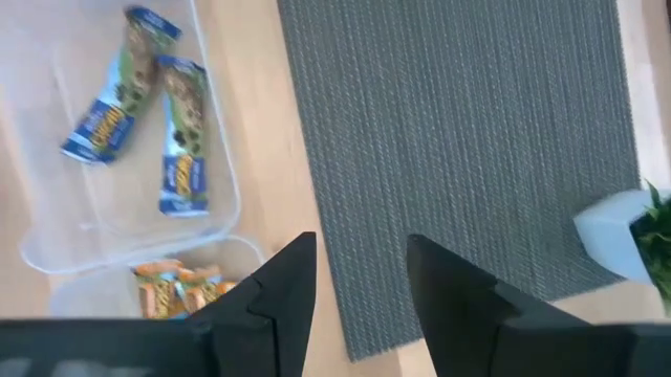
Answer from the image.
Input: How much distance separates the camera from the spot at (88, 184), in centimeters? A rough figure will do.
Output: ~29 centimeters
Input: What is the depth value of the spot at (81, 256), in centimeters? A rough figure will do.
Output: ~29 centimeters
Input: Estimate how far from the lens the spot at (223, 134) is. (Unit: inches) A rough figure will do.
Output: ~12 inches
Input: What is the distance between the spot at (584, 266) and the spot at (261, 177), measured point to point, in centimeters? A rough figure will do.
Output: ~35 centimeters
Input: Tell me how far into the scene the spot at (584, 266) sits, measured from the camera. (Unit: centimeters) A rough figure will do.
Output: ~36 centimeters
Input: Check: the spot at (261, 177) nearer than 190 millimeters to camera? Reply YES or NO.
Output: NO
